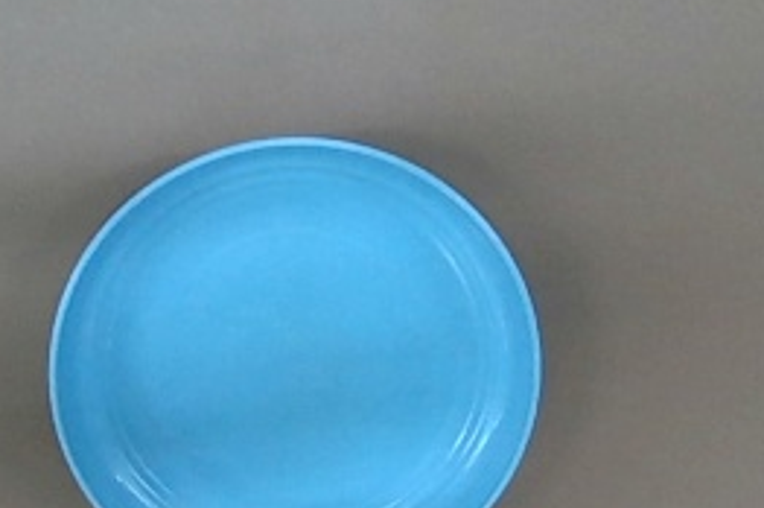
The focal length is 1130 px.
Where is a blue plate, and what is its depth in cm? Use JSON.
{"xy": [298, 343], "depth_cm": 47.1}
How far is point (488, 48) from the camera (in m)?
0.449
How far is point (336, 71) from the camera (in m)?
0.446
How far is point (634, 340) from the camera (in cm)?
49.0
